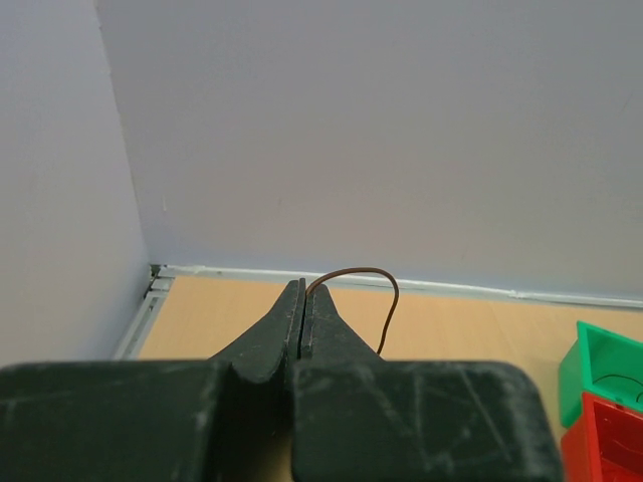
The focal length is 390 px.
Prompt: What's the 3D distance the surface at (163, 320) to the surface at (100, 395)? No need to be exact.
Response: 22 in

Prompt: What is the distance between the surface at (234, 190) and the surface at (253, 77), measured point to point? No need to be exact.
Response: 6 in

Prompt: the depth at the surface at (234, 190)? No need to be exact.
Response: 23 in

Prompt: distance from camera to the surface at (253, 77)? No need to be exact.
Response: 19 in

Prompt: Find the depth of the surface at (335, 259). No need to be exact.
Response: 25 in

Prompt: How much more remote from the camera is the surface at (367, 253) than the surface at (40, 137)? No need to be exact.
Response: 11 in

